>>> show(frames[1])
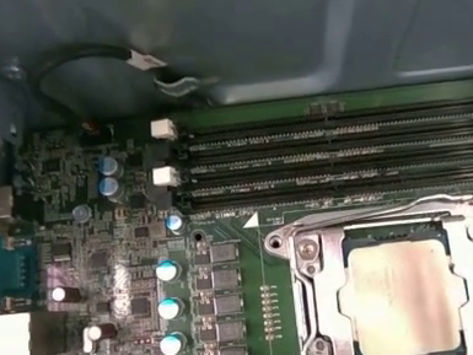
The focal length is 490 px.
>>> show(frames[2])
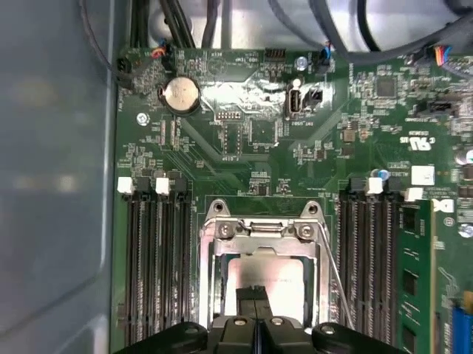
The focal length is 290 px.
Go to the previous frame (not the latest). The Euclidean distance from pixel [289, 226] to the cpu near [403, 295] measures 5.3 cm.
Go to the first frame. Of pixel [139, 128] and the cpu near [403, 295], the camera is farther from pixel [139, 128].
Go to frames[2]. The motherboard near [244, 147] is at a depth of 17.5 cm.
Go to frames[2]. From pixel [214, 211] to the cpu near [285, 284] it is 5.7 cm.
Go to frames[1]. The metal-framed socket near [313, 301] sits 18.9 cm from the camera.
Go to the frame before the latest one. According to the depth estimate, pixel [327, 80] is 20.9 cm from the camera.
